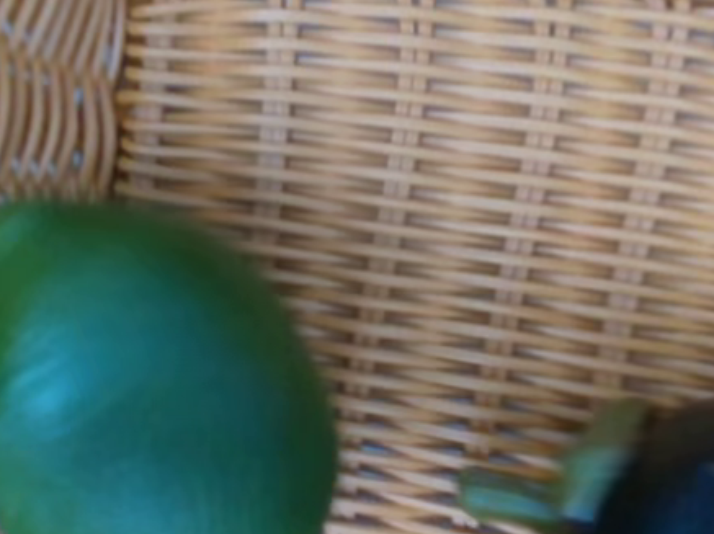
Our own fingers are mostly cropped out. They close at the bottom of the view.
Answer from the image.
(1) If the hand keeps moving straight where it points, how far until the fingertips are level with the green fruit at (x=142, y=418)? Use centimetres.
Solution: The green fruit at (x=142, y=418): 2.5 cm.
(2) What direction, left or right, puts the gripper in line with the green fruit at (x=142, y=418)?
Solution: Looks like left.
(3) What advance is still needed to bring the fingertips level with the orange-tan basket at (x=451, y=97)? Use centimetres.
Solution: Roughly 9.3 cm.
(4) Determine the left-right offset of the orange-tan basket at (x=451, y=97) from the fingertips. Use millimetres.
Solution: Estimate: 30 mm to the right.
